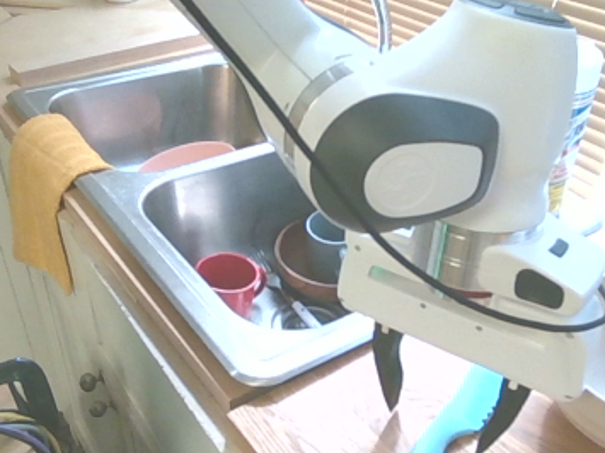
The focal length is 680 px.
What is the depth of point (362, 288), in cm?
54.1
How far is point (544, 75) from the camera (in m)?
0.374
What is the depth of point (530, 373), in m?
0.475
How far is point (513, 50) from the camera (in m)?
0.367
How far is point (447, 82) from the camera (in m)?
0.368
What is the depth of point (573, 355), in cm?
44.2
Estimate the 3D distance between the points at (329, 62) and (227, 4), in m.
0.073
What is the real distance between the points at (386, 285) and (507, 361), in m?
0.104
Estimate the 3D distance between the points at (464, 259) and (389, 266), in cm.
8.5
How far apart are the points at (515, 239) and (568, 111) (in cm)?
8.3
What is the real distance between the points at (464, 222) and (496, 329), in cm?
9.6
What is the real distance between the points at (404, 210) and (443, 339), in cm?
16.7
